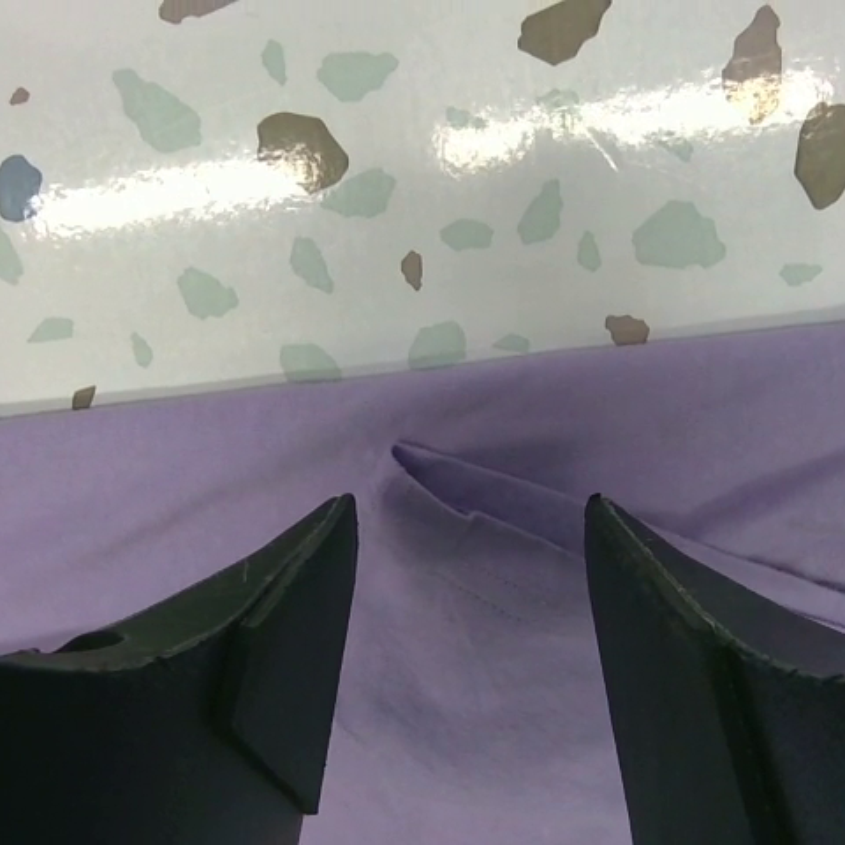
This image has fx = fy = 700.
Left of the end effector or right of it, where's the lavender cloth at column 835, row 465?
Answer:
right
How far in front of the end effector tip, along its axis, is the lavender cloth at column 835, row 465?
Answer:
17 mm
